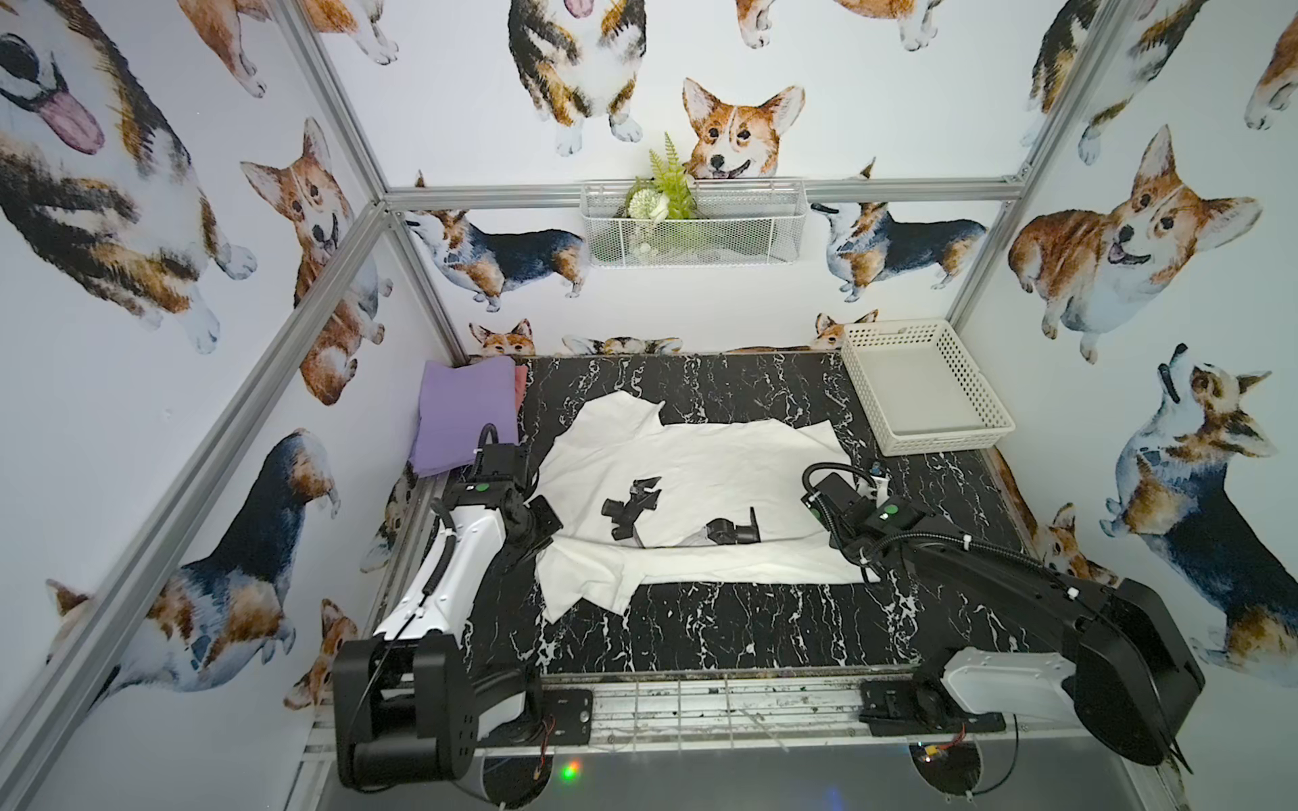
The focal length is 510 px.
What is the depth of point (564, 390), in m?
1.183
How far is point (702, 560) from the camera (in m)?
0.868
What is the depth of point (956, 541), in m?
0.535
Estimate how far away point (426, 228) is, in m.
1.006
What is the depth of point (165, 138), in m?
0.550
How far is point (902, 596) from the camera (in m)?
0.870
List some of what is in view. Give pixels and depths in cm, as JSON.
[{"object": "folded pink t-shirt", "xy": [521, 372], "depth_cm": 118.3}, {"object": "white plastic basket", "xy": [921, 390], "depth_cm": 112.5}, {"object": "artificial green fern plant", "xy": [660, 213], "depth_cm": 82.9}]
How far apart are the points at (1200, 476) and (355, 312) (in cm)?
128.4
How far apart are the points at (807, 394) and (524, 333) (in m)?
0.690
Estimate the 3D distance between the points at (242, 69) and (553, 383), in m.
0.715
